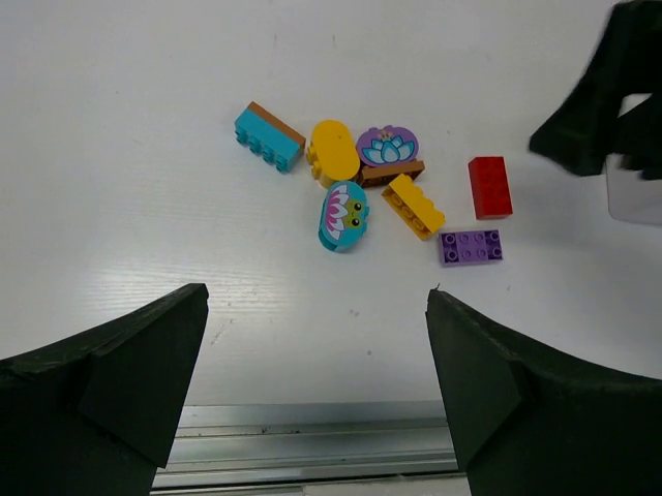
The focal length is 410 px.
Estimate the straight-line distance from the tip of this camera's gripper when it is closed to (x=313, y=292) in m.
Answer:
0.239

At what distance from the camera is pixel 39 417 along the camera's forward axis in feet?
0.216

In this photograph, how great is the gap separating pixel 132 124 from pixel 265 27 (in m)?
0.175

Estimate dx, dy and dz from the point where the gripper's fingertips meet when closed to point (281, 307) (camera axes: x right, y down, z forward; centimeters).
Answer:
(-4.0, 3.5, 23.1)

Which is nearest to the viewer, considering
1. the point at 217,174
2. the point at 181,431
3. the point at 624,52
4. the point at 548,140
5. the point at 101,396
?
the point at 101,396

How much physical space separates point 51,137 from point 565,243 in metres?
0.530

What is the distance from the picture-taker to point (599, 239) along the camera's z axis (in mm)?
443

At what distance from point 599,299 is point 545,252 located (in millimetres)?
76

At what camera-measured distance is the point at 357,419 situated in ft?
1.223

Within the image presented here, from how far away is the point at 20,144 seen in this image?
374 millimetres

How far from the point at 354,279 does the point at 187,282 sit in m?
0.156

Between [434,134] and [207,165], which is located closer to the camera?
[207,165]

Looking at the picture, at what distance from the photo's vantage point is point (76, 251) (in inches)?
14.33

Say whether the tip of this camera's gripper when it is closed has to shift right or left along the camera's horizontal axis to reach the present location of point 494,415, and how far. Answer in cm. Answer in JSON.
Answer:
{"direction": "right", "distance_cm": 4.2}

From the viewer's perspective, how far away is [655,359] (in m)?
0.426

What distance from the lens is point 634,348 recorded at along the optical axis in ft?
1.393

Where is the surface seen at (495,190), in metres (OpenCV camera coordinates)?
(0.169, -0.063, 0.415)

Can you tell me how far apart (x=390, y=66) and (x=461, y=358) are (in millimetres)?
411

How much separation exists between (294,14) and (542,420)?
0.478 metres

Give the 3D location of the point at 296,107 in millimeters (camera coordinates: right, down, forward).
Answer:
(-36, -149, 421)

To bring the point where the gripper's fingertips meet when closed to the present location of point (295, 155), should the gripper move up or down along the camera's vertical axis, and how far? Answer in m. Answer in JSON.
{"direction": "up", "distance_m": 0.108}

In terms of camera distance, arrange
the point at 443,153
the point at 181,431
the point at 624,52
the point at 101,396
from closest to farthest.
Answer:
1. the point at 101,396
2. the point at 624,52
3. the point at 181,431
4. the point at 443,153

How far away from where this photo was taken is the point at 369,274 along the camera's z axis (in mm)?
399

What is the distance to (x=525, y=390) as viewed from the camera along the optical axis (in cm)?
7.5

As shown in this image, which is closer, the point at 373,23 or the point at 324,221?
the point at 324,221

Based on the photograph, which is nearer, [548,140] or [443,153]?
[548,140]

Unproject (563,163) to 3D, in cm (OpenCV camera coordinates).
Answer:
(16.5, -6.3, 28.6)
